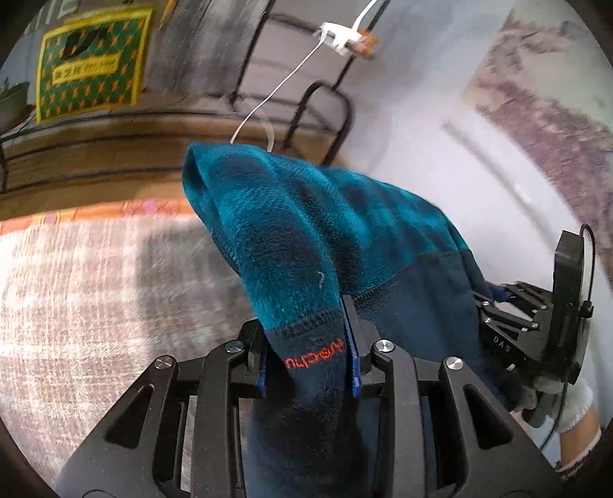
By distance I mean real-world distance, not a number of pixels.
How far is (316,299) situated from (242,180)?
0.056m

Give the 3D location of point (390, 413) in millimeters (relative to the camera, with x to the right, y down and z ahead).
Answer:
(23, 47, 48)

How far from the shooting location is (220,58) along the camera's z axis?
14.69 inches

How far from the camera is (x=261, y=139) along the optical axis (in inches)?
40.03

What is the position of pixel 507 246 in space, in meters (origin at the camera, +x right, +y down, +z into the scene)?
(0.676, 0.022, 0.581)

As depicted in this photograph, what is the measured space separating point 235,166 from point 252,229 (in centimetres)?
3.2

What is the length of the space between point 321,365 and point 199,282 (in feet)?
0.380

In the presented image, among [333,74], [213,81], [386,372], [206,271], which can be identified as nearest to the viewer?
[386,372]

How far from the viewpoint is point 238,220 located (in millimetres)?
85

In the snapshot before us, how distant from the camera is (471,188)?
0.697m

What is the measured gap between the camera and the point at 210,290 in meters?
0.157

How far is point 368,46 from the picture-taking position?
54.1 cm

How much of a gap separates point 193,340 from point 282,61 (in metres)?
1.114

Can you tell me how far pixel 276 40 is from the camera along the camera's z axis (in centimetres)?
72.5

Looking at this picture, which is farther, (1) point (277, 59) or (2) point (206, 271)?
(1) point (277, 59)

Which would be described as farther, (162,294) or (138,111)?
(138,111)

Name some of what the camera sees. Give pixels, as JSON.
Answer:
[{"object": "pale checked rug", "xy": [96, 291]}, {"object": "ink landscape painting", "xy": [548, 126]}]

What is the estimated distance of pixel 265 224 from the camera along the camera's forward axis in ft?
0.281
